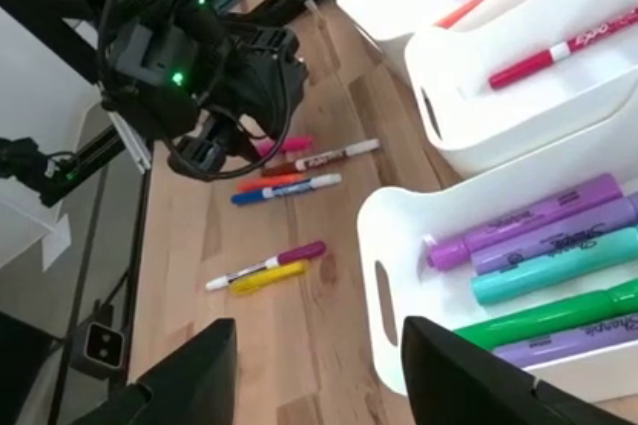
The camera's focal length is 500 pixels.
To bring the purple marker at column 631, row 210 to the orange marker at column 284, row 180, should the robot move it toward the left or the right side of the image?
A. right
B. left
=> B
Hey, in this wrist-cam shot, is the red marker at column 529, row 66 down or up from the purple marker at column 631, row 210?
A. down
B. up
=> B
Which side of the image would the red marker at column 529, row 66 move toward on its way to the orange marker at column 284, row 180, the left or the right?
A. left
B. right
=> A
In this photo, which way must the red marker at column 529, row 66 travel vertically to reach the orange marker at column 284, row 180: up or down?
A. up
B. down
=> B
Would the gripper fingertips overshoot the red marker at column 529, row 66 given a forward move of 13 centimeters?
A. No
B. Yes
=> A
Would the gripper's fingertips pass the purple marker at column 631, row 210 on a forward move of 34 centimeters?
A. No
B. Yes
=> B
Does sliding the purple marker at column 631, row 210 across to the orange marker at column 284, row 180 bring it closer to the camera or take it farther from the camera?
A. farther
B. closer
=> A
